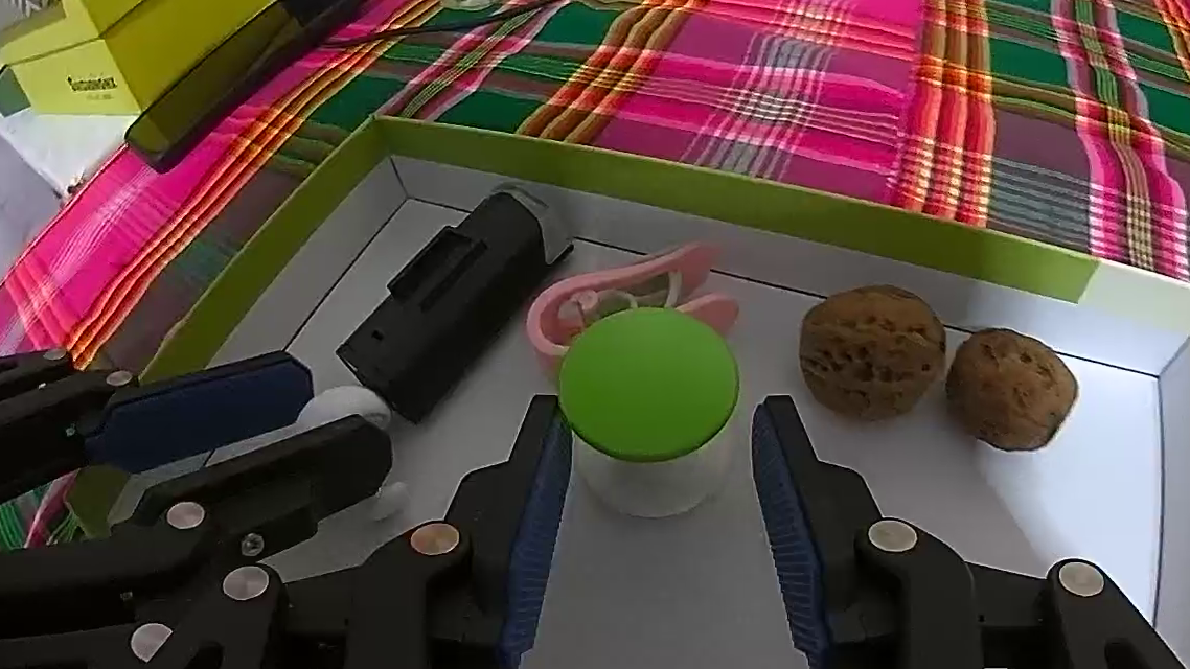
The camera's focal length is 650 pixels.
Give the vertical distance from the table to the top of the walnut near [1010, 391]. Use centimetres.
It reaches 2.4 cm.
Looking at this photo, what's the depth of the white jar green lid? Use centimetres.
It's about 11.3 cm away.
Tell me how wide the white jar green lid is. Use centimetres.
Close to 3.2 cm.
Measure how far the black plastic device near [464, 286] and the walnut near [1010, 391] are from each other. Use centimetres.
Best guess: 12.5 cm.
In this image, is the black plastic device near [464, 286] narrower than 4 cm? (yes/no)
yes
